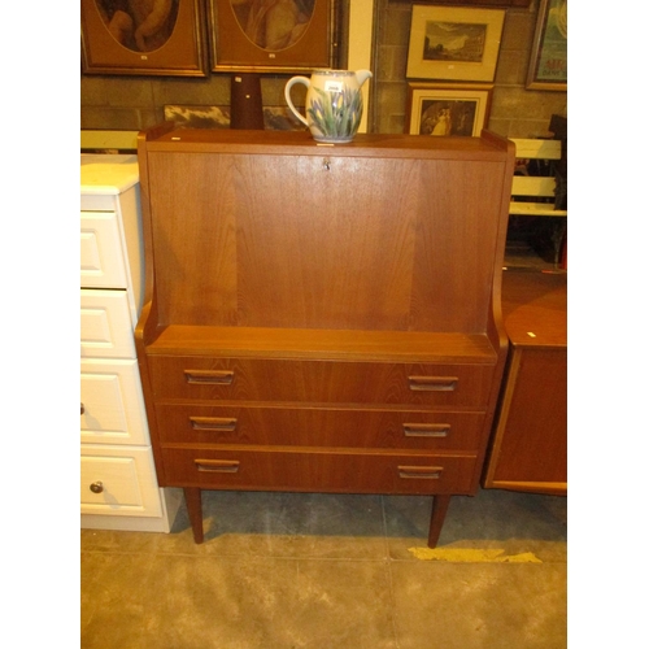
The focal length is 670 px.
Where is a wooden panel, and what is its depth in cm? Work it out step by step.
Pixel: (325, 242)
Endpoints: (153, 236), (493, 247)
Size in the image = √((493 - 153)² + (247 - 236)²) = 340 px
Physical size ≈ 88.0 cm
Distance = focal length · physical size / size in the image = 670 · 88.0 / 340 = 173.4 cm
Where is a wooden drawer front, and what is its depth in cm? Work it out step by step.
Pixel: (318, 382)
Endpoints: (152, 377), (487, 387)
Size in the image = √((487 - 152)² + (387 - 377)²) = 335 px
Physical size ≈ 85.1 cm
Distance = focal length · physical size / size in the image = 670 · 85.1 / 335 = 170.2 cm
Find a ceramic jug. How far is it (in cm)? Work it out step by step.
Pixel: (331, 104)
Endpoints: (327, 143), (334, 70)
Size in the image = √((334 - 327)² + (143 - 70)²) = 73 px
Physical size ≈ 17.8 cm
Distance = focal length · physical size / size in the image = 670 · 17.8 / 73 = 163.4 cm
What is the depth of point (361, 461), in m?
1.801
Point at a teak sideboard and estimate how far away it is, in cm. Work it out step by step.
Pixel: (322, 310)
Endpoints: (306, 135), (338, 489)
Size in the image = √((338 - 306)² + (489 - 135)²) = 355 px
Physical size ≈ 92.0 cm
Distance = focal length · physical size / size in the image = 670 · 92.0 / 355 = 173.6 cm
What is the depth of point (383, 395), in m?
1.716
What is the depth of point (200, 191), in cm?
169.0
